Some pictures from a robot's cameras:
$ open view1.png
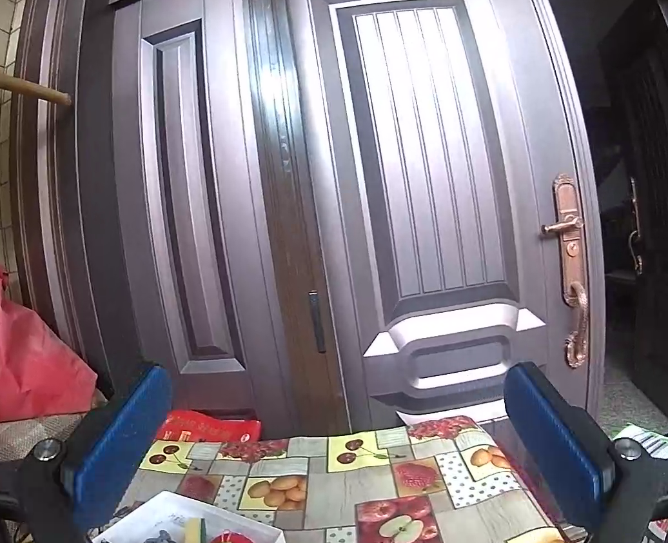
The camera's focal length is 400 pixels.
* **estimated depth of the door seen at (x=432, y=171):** 98.1 cm.
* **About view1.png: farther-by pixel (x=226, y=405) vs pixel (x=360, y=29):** 15.4 cm.
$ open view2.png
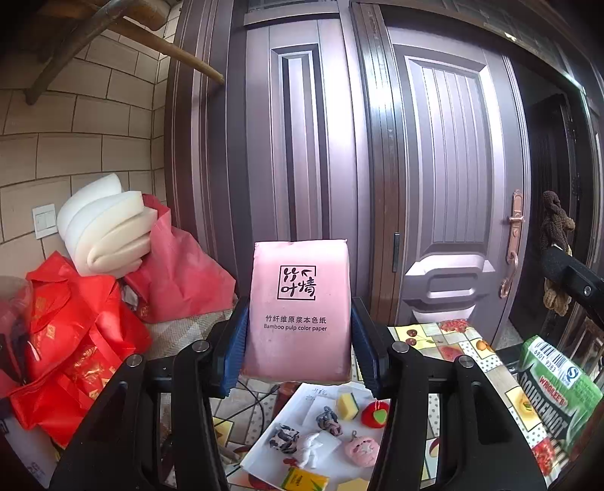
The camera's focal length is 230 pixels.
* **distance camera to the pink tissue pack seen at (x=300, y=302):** 10.3 cm.
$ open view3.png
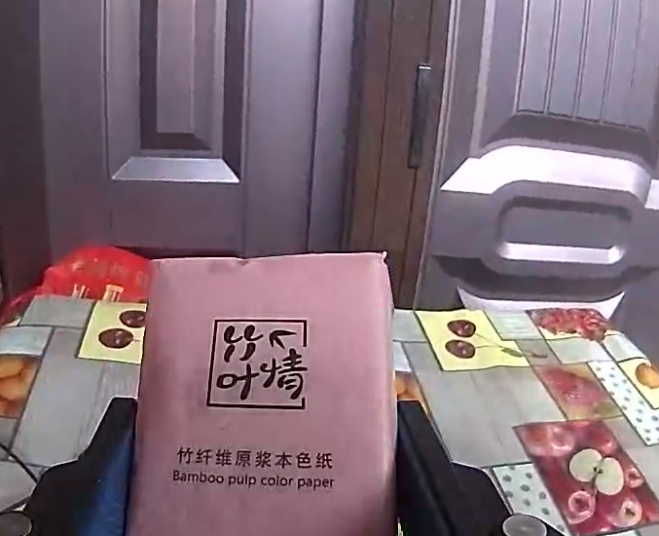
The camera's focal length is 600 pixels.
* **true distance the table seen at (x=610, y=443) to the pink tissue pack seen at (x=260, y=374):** 60.6 cm.
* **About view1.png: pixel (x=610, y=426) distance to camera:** 159.6 cm.
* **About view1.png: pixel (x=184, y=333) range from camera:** 108.4 cm.
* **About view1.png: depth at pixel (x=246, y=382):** 108.2 cm.
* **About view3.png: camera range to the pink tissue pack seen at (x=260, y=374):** 10.6 cm.
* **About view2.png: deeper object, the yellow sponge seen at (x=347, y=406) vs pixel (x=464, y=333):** Pixel (x=464, y=333).
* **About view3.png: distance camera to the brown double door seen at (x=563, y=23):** 89.4 cm.
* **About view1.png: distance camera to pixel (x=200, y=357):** 109.2 cm.
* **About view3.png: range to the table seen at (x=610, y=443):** 58.9 cm.
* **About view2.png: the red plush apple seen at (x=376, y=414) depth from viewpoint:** 36.9 cm.
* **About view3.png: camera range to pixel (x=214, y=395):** 10.4 cm.
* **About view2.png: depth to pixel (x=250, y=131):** 87.3 cm.
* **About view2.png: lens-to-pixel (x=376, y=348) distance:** 7.6 cm.
